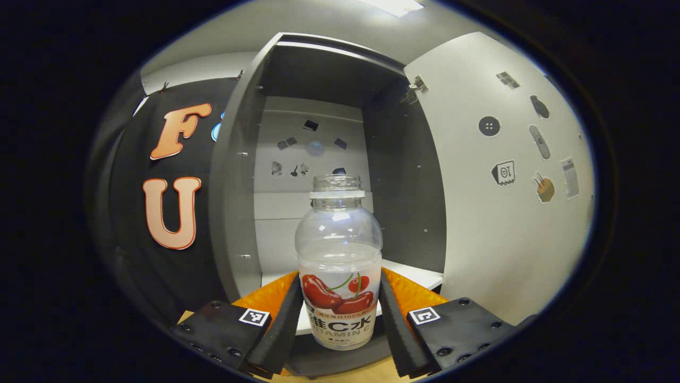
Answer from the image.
From where the picture was taken, the bottle @ (339, 266) is about 9 centimeters away.
Of pixel (431, 307) and the cabinet @ (319, 132), the one in front from the camera's view is pixel (431, 307).
In camera coordinates, pixel (242, 263) has a depth of 18 centimeters.
Pixel (389, 277) is at a depth of 12 centimeters.
